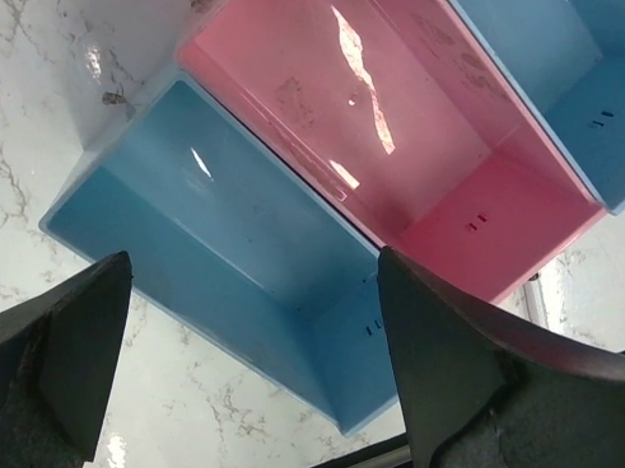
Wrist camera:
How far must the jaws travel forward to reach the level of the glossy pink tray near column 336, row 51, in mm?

122 millimetres

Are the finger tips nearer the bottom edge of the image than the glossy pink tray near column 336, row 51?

yes

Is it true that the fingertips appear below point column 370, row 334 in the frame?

no

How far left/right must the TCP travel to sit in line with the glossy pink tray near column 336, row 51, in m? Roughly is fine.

0.04 metres right

